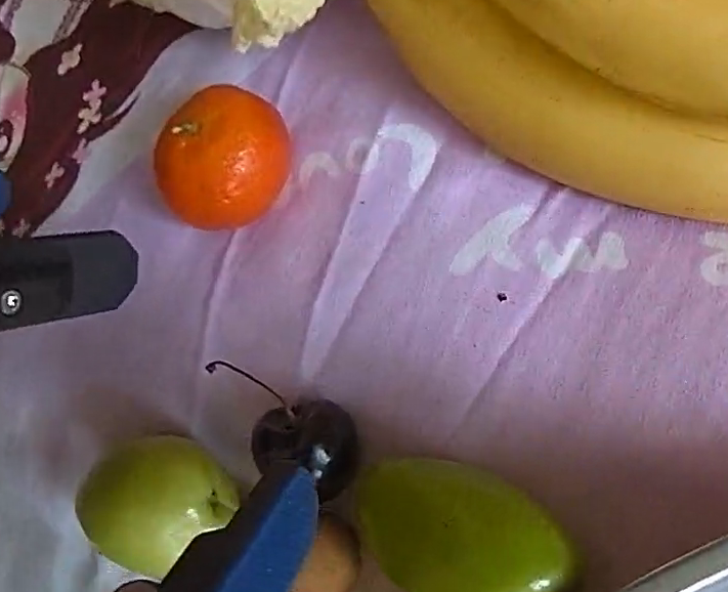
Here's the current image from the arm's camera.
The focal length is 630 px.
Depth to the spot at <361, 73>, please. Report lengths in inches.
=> 7.2
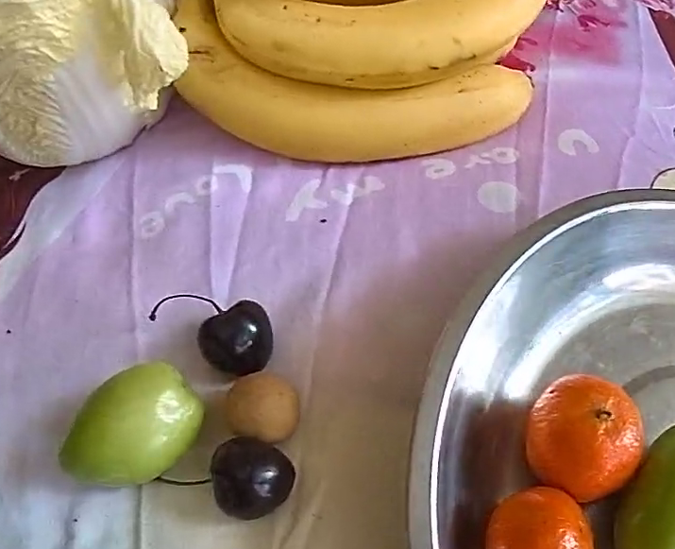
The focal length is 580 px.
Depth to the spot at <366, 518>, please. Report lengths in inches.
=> 7.2
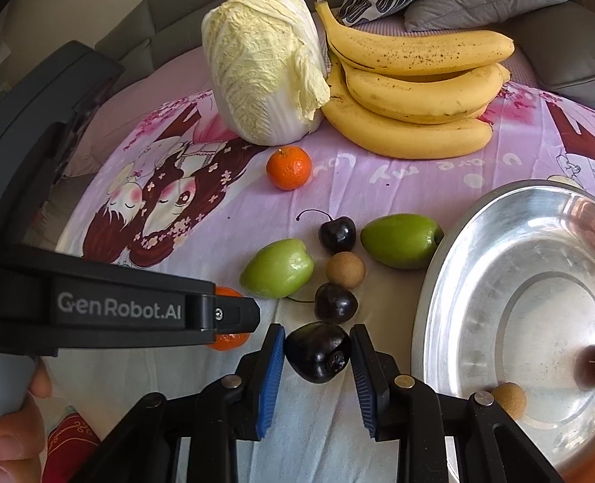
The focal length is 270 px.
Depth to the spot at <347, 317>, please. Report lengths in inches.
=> 6.4
